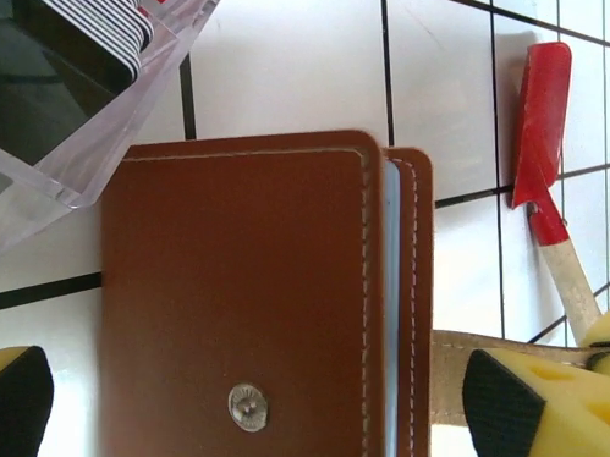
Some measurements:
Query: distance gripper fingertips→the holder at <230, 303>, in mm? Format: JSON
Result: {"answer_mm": 14}
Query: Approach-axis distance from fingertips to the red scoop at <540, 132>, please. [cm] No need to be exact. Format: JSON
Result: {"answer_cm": 20}
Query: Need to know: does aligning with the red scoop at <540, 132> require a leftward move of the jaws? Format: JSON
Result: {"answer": false}
